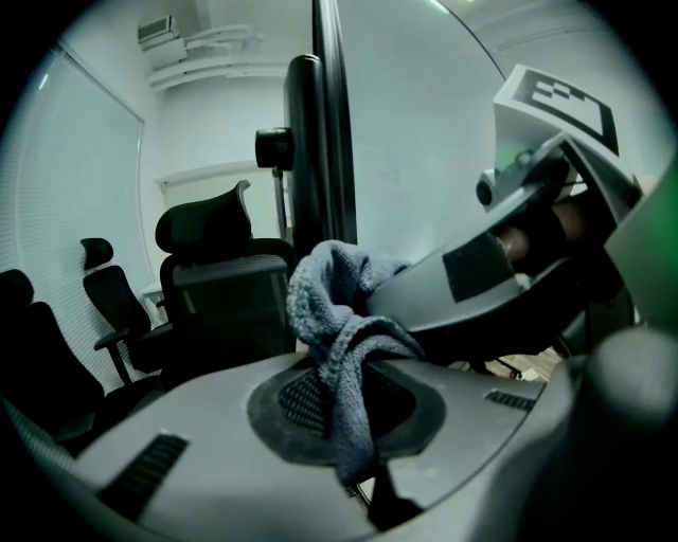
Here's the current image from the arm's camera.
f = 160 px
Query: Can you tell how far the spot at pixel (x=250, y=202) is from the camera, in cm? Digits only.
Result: 132.6
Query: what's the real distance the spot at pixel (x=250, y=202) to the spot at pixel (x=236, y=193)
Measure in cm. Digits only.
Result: 134.3
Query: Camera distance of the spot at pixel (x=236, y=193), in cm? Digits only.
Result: 25.6
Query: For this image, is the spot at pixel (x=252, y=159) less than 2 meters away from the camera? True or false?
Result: true
